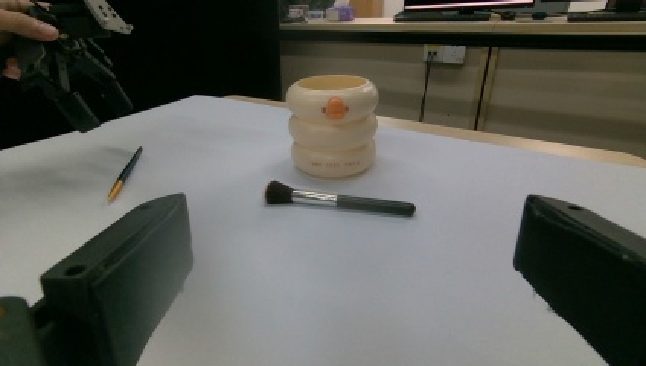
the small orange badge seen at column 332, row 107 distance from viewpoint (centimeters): 32.9
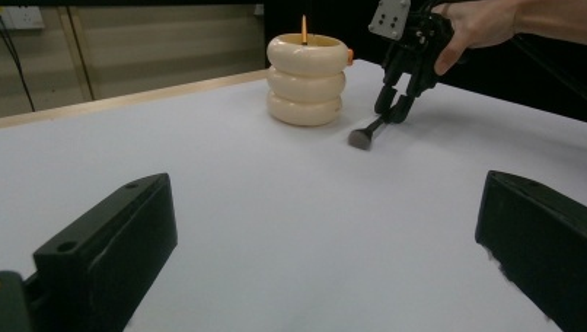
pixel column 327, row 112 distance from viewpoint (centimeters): 39.8
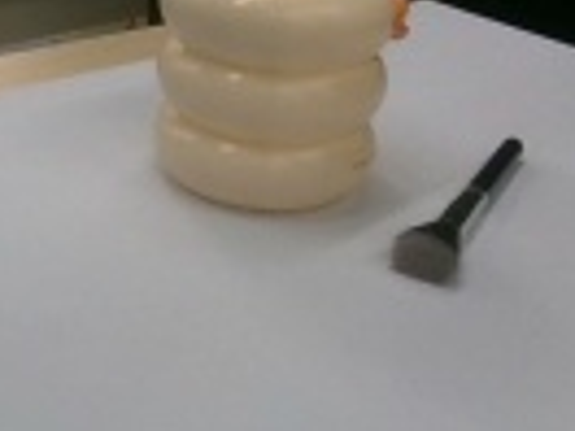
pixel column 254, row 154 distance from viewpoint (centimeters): 39.9
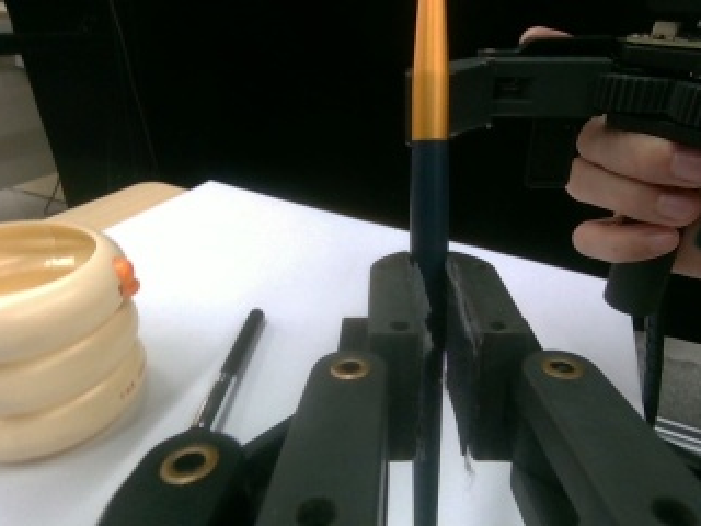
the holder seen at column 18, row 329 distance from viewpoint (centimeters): 21.8
